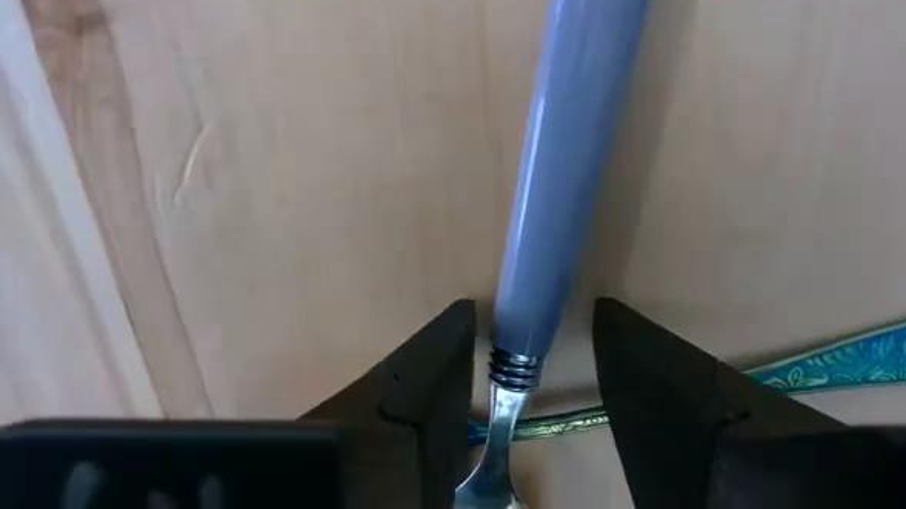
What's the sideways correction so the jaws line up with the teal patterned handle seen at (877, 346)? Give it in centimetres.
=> Around 6.8 centimetres to the right.
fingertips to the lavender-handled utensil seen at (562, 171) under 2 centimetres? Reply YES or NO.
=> NO
